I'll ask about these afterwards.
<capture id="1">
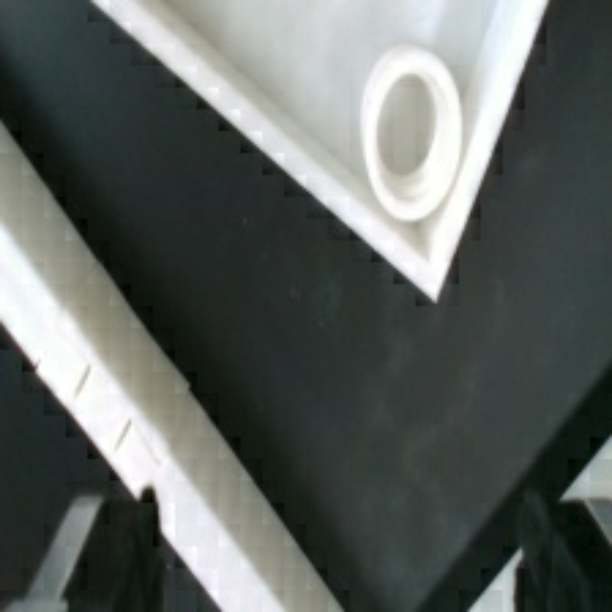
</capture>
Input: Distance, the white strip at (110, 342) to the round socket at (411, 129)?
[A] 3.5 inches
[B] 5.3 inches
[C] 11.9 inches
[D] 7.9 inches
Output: B
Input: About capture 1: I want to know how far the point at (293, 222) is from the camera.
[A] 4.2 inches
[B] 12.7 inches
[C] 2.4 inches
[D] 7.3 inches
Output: D
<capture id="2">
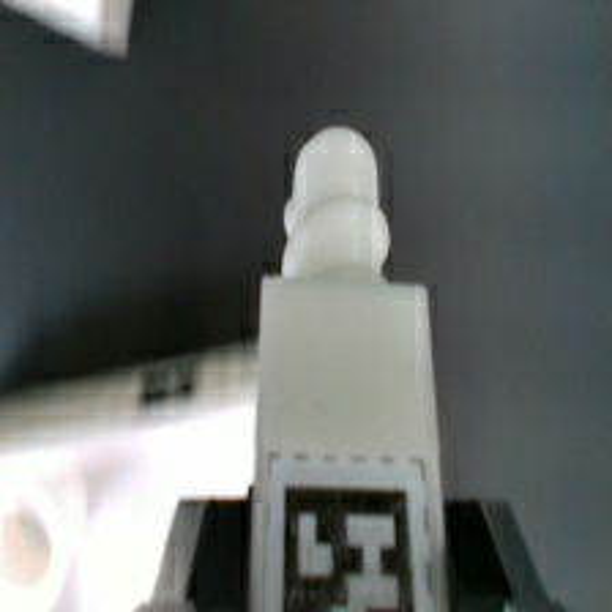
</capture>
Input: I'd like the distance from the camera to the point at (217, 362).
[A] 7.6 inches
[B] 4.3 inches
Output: A
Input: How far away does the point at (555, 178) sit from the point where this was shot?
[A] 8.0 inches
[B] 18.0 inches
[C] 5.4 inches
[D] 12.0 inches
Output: A
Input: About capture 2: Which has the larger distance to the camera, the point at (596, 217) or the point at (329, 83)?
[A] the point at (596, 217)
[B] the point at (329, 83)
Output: A
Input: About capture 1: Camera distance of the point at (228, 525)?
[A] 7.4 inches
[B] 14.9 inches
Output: A
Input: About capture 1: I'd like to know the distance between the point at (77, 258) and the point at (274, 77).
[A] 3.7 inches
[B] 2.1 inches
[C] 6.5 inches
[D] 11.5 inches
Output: A
